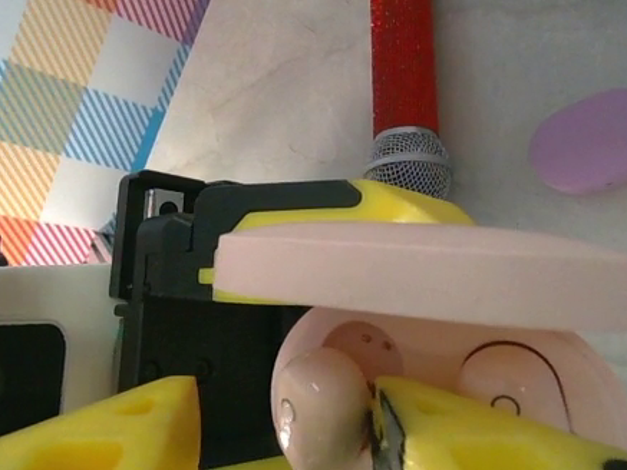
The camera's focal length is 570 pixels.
Printing this photo line by line beginning at the top, would the red microphone start printing later than the earbud at 320,389?
Answer: no
For an observer way out past the red microphone and the earbud at 320,389, facing the camera, which would be the background object, the red microphone or the earbud at 320,389?
Answer: the earbud
After exchanging the positions of the earbud at 320,389 and the red microphone, would the camera see the red microphone as the nearer of the two?
Answer: yes
To slide the red microphone away from the centre of the photo, which side of it should you push on, right or left?
Answer: left
Suppose the image is mirrored top-to-bottom; is the earbud at 320,389 then positioned higher in it than the red microphone?
Answer: yes
